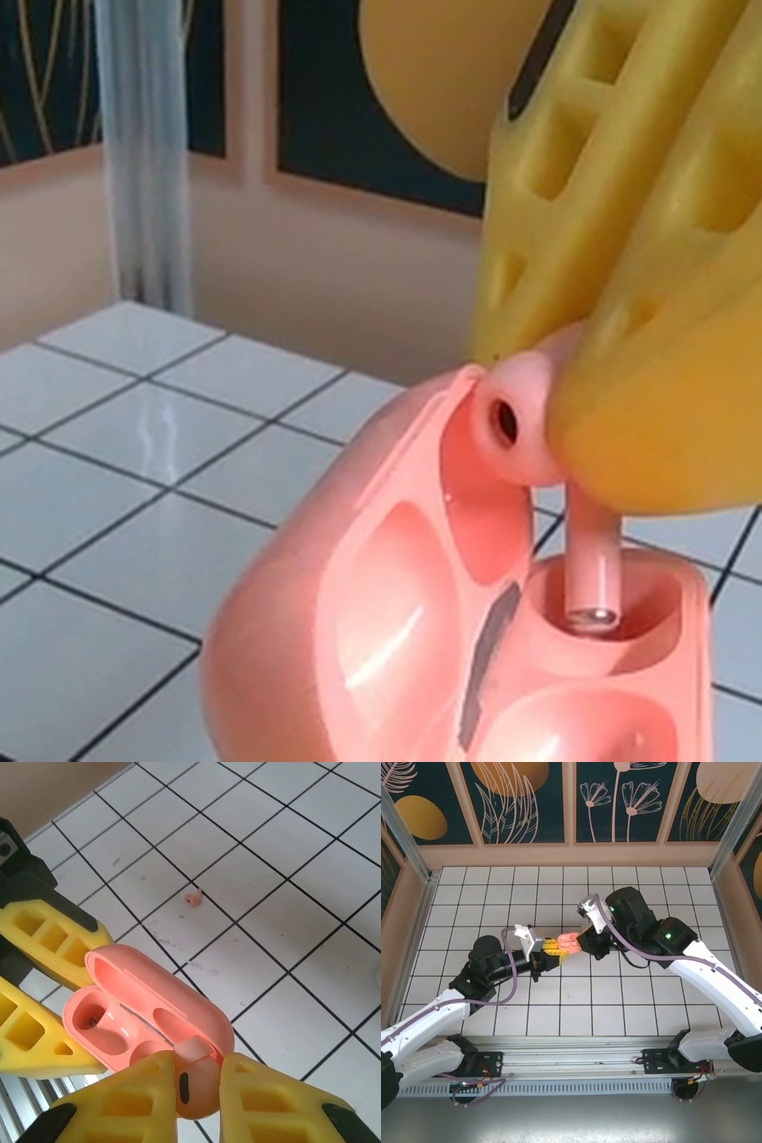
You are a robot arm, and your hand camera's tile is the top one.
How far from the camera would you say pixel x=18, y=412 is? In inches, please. 28.6 in
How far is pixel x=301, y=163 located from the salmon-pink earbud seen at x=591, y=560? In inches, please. 30.0 in
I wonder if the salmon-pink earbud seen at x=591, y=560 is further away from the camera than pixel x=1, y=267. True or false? false
